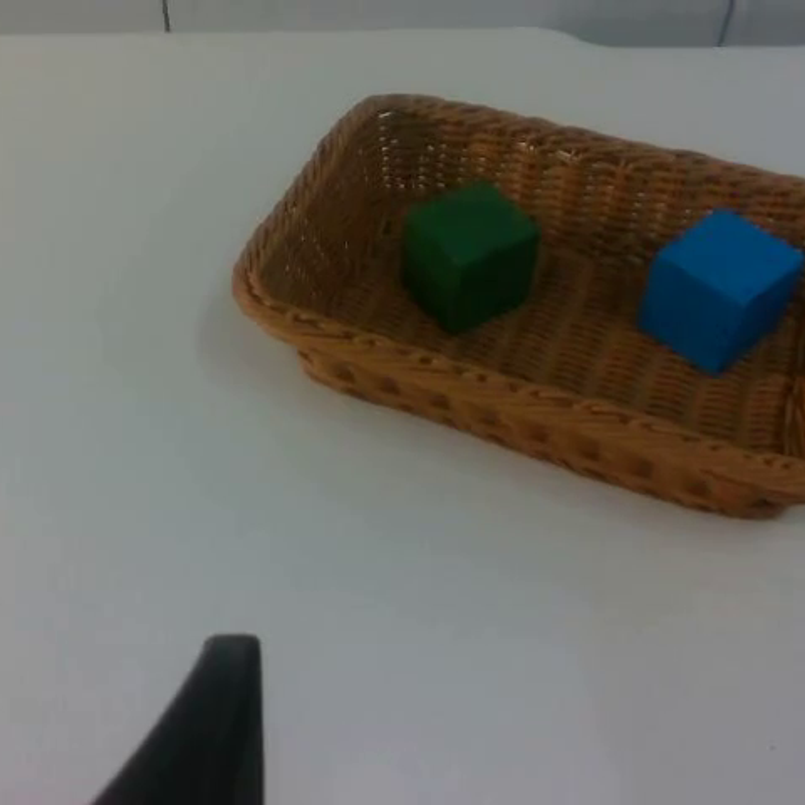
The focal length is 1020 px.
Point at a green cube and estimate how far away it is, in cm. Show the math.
Position in the image: (468, 238)
Opposite edges: (404, 285), (533, 224)
Apparent span = sqrt((533 - 404)**2 + (285 - 224)**2) = 143 px
Real span ~ 7.3 cm
Depth = focal length * real span / apparent span = 1020 * 7.3 / 143 = 52.1 cm
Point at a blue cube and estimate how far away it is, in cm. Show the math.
Position in the image: (721, 280)
Opposite edges: (680, 354), (754, 225)
Apparent span = sqrt((754 - 680)**2 + (354 - 225)**2) = 149 px
Real span ~ 6.9 cm
Depth = focal length * real span / apparent span = 1020 * 6.9 / 149 = 47.2 cm
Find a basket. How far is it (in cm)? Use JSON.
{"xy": [636, 423], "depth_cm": 42.1}
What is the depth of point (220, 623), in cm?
43.8
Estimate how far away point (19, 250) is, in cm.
59.3
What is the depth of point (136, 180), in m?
0.63
